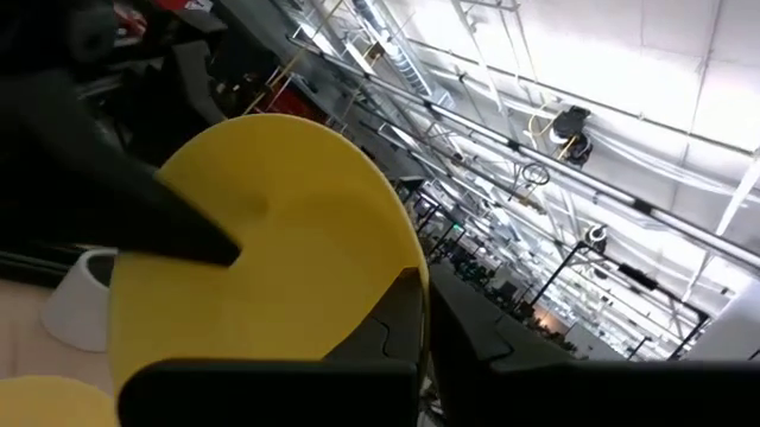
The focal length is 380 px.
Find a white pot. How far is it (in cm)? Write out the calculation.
Location: (75, 310)
Opposite edges: (72, 345), (82, 253)
Size in the image = sqrt((82 - 72)**2 + (345 - 253)**2) = 93 px
True size ~ 10.3 cm
Depth = focal length * true size / size in the image = 380 * 10.3 / 93 = 42.1 cm
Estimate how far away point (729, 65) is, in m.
2.678
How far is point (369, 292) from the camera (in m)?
0.145
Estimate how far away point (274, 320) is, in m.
0.152
